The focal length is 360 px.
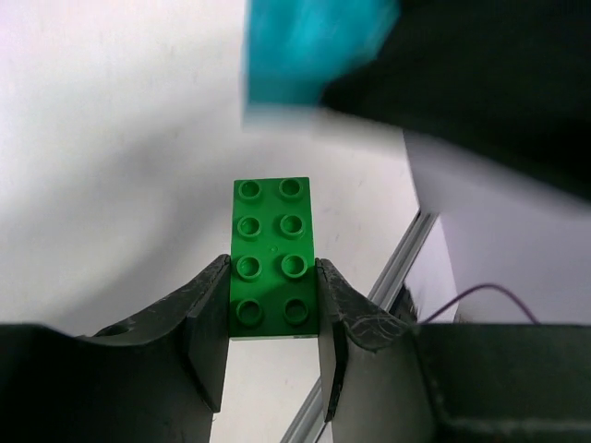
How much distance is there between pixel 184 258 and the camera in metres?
0.259

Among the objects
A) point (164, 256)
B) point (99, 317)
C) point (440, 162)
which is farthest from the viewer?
point (440, 162)

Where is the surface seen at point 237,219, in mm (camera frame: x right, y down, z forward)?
(-20, -2, 145)

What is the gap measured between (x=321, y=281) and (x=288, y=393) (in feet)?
0.899

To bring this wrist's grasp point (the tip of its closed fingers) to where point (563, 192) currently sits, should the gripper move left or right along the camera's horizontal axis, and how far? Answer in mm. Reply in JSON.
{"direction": "right", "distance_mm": 74}

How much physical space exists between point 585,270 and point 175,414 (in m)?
0.707

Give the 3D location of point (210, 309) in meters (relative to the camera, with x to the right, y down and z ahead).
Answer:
(-0.021, 0.023, 0.099)

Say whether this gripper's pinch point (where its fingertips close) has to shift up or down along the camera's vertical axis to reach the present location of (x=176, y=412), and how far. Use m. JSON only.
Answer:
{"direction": "down", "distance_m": 0.021}

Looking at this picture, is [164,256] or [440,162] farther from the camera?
[440,162]

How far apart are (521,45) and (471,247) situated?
26.52 inches

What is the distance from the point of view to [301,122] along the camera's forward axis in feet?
1.181

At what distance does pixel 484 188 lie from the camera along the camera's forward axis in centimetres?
59.1

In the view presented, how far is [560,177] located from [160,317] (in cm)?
10.2

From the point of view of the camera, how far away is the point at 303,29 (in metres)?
0.076

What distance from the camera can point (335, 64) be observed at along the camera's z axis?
76mm

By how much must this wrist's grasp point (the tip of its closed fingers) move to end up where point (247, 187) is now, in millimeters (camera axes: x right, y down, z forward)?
(-12, -32, 0)

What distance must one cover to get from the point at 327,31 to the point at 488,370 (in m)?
0.070

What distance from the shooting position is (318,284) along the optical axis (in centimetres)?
12.5

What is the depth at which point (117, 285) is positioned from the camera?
0.222 m

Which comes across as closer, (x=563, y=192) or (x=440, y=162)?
(x=563, y=192)

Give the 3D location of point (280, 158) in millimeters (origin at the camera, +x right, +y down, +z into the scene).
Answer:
(-8, -62, 337)

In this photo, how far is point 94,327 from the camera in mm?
212

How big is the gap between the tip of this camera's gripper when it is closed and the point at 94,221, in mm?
127

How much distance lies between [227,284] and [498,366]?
0.104 m

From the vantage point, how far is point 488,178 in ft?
1.895

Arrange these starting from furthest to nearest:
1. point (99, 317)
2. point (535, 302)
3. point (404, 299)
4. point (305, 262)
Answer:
point (535, 302) → point (404, 299) → point (99, 317) → point (305, 262)

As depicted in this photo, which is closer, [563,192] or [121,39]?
[563,192]
